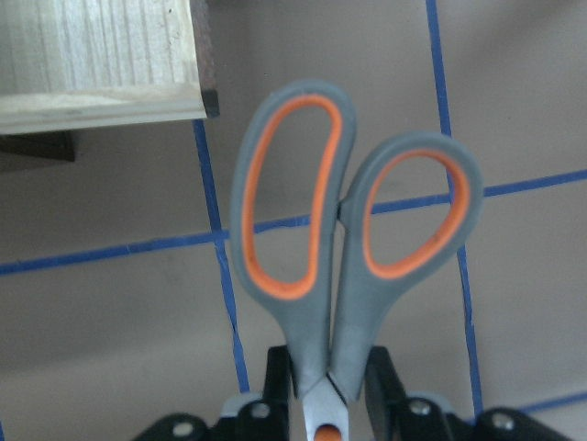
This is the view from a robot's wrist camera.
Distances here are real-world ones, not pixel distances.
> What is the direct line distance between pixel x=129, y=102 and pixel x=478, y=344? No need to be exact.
The Euclidean distance from pixel x=129, y=102 to pixel x=478, y=344 measures 41 cm.
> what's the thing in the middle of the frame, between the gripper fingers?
It's a pair of scissors with grey and orange handles.
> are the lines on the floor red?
No, they're blue.
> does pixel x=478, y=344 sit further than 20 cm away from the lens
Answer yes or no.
Yes
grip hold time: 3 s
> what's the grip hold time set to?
The grip hold time is 3 s.
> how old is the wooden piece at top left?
Can't tell its age from a photo.
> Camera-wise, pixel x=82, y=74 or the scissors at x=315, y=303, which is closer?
In this photo, of pixel x=82, y=74 and the scissors at x=315, y=303, the one closer to the camera is the scissors at x=315, y=303.
